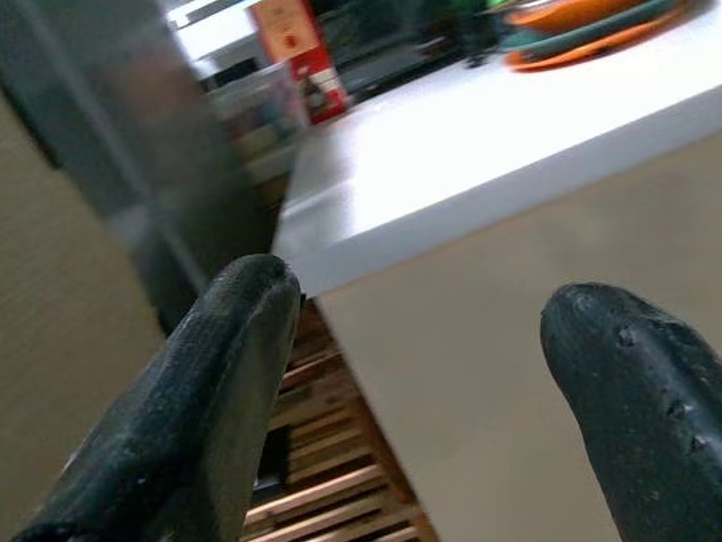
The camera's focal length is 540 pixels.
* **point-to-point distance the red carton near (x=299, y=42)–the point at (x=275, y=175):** 8.8 in
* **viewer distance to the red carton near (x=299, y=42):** 34.3 in
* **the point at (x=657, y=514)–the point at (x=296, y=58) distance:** 35.9 in
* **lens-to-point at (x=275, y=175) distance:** 34.7 in
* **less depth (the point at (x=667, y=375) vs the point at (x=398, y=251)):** The point at (x=667, y=375)
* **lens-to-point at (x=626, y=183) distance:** 15.9 in
